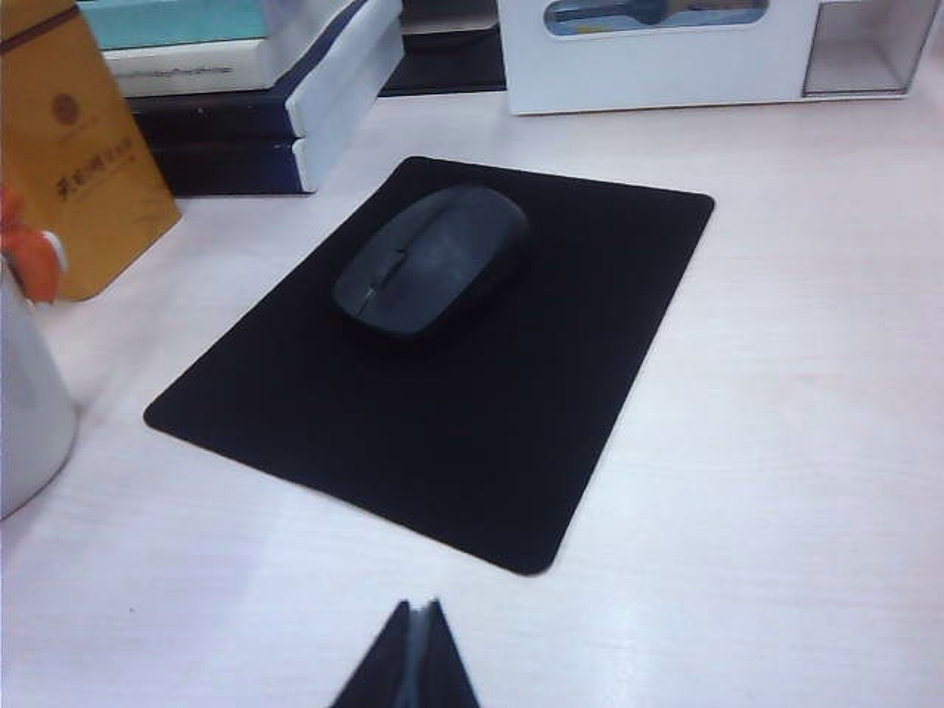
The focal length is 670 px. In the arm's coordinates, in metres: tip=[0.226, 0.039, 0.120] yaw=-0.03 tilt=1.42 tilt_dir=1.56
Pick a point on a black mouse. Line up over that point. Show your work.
Black mouse: pixel (431, 258)
Going straight down, the gripper lands: below the image
Error right in the image ≈ -0.024 m
Error up in the image ≈ 0.192 m
Image right, in the arm's axes = (cos(yaw), sin(yaw)) = (cos(-0.03), sin(-0.03)) = (1.000, -0.030)
Image up, in the arm's axes = (-sin(yaw), cos(yaw)) = (0.030, 1.000)
Move = error right · image right + error up · image up = -0.024 · (1.000, -0.030) + 0.192 · (0.030, 1.000) = (-0.018, 0.193) m
New position = tip + move = (0.226, 0.039) + (-0.018, 0.193) = (0.208, 0.232) m
Length of the move = √((-0.018)² + 0.193²) = 0.194 m
Already lined up (within 0.02 m)? 0.194 ≥ 0.02, so no
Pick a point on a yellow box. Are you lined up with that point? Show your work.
Yellow box: pixel (74, 146)
Going straight down, the gripper lands: below the image
Error right in the image ≈ -0.193 m
Error up in the image ≈ 0.254 m
Image right, in the arm's axes = (cos(yaw), sin(yaw)) = (cos(-0.03), sin(-0.03)) = (1.000, -0.030)
Image up, in the arm's axes = (-sin(yaw), cos(yaw)) = (0.030, 1.000)
Move = error right · image right + error up · image up = -0.193 · (1.000, -0.030) + 0.254 · (0.030, 1.000) = (-0.185, 0.260) m
New position = tip + move = (0.226, 0.039) + (-0.185, 0.260) = (0.041, 0.299) m
Length of the move = √((-0.185)² + 0.260²) = 0.319 m
Lined up (within 0.02 m)? 0.319 ≥ 0.02, so no
